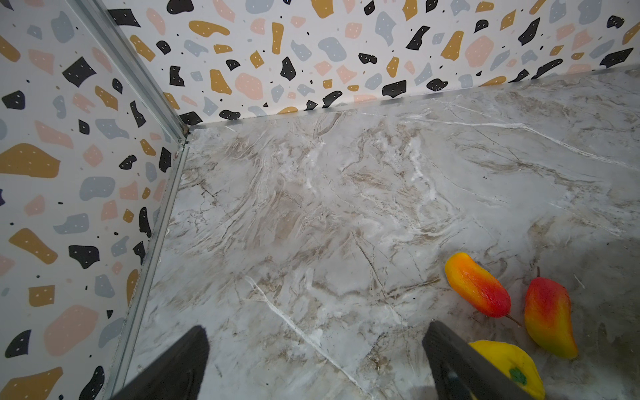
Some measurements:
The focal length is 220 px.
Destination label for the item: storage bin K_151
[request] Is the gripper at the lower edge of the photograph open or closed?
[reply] The gripper is open.
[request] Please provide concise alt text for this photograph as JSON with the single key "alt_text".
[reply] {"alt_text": "Colourful fruit-like items on a grey marble-patterned surface, bordered by speckled terrazzo-style panels, with dark gripper fingers in the foreground."}
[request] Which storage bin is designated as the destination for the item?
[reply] K_151
[request] How far does the elongated red-yellow fruit @ (x=477, y=286) lie from the point of view of this shot? Round it.
[reply] roughly 27 cm
[request] What's the z-distance of the point at (x=222, y=116) from the camera? Round it.
[reply] roughly 55 cm
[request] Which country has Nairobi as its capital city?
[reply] Kenya
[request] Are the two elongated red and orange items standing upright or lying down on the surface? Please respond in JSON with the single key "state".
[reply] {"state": "lying down"}
